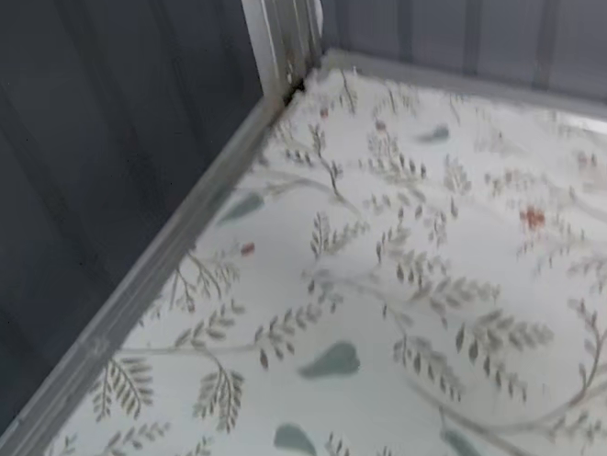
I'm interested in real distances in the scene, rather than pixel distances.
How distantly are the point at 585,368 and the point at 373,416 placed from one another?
0.350ft

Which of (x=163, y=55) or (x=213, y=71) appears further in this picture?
(x=213, y=71)

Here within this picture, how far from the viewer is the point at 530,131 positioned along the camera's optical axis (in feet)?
1.314

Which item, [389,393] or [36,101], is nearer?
[389,393]

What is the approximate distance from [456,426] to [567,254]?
115mm

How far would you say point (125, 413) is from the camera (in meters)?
0.330

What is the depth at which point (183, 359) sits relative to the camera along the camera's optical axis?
13.46 inches

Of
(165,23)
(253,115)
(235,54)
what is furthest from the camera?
(253,115)

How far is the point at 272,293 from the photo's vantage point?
357mm

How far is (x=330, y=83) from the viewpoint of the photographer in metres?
0.465

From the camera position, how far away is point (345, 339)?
1.090 feet

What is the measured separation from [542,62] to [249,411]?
1.010 ft

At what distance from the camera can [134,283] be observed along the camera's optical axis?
0.439 metres

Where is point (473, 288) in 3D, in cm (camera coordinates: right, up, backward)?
(9.5, -3.0, -33.6)

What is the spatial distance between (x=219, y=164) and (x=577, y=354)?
298mm

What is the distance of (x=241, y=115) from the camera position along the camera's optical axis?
0.517m

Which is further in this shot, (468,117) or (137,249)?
(137,249)

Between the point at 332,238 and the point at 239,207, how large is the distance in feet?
0.217

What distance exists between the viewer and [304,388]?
32.0cm

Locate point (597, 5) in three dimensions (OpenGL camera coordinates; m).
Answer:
(0.202, 0.142, -0.384)

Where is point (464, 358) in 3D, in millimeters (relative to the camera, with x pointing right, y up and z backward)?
(83, -61, -313)

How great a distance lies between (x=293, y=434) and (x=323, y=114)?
21.6 centimetres

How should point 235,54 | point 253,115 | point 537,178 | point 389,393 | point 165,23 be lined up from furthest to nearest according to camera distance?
point 253,115 → point 235,54 → point 165,23 → point 537,178 → point 389,393
